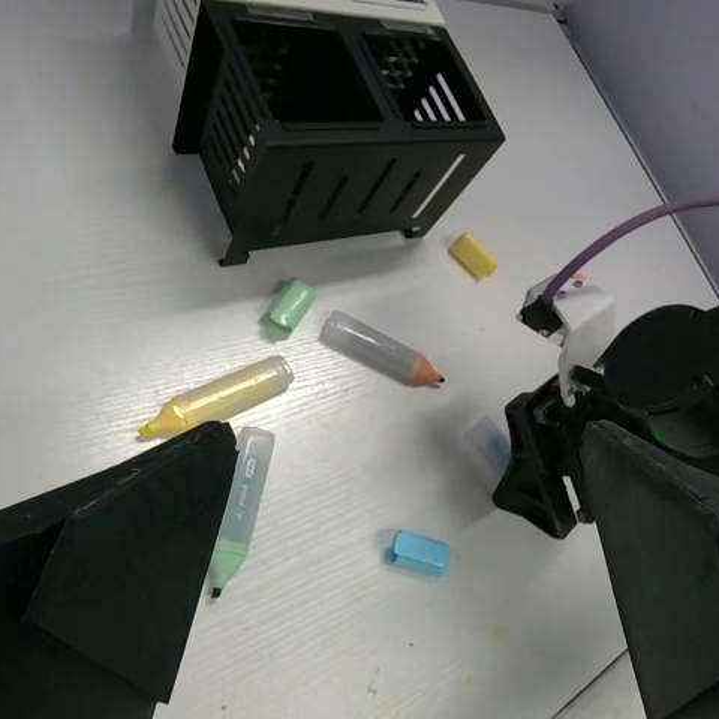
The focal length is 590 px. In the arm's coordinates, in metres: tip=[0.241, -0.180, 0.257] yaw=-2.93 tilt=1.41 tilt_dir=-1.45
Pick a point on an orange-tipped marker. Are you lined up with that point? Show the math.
Orange-tipped marker: at (346, 336)
Spot straight below the gripper: (226, 571)
Gap right in the picture ~ 0.060 m
Gap up in the picture ~ 0.171 m
Picture right, in the arm's axes = (cos(yaw), sin(yaw)) = (cos(-2.93), sin(-2.93)) = (-0.978, -0.210)
Picture up, in the arm's axes = (-sin(yaw), cos(yaw)) = (0.210, -0.978)
Move = gap right * picture right + gap up * picture up = 0.060 * (-0.978, -0.210) + 0.171 * (0.210, -0.978) = (-0.023, -0.180) m
Target = tip + move = (0.241, -0.180) + (-0.023, -0.180) = (0.218, -0.360) m
Length of the move = sqrt((-0.023)**2 + (-0.180)**2) = 0.181 m
Lined up (within 0.02 m)? 0.181 >= 0.02, so no
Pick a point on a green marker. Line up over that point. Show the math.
Green marker: at (256, 442)
Spot straight below the gripper: (226, 571)
Gap right in the picture ~ 0.007 m
Gap up in the picture ~ 0.078 m
Picture right, in the arm's axes = (cos(yaw), sin(yaw)) = (cos(-2.93), sin(-2.93)) = (-0.978, -0.210)
Picture up, in the arm's axes = (-sin(yaw), cos(yaw)) = (0.210, -0.978)
Move = gap right * picture right + gap up * picture up = 0.007 * (-0.978, -0.210) + 0.078 * (0.210, -0.978) = (0.010, -0.078) m
Target = tip + move = (0.241, -0.180) + (0.010, -0.078) = (0.251, -0.258) m
Length of the move = sqrt(0.010**2 + (-0.078)**2) = 0.079 m
Lined up before moving (within 0.02 m)? 0.079 >= 0.02, so no
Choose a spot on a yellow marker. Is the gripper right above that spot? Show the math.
Yellow marker: at (466, 247)
Spot straight below the gripper: (226, 571)
Gap right in the picture ~ 0.163 m
Gap up in the picture ~ 0.286 m
Picture right, in the arm's axes = (cos(yaw), sin(yaw)) = (cos(-2.93), sin(-2.93)) = (-0.978, -0.210)
Picture up, in the arm's axes = (-sin(yaw), cos(yaw)) = (0.210, -0.978)
Move = gap right * picture right + gap up * picture up = 0.163 * (-0.978, -0.210) + 0.286 * (0.210, -0.978) = (-0.099, -0.314) m
Target = tip + move = (0.241, -0.180) + (-0.099, -0.314) = (0.142, -0.494) m
Length of the move = sqrt((-0.099)**2 + (-0.314)**2) = 0.329 m
Lined up (within 0.02 m)? 0.329 >= 0.02, so no
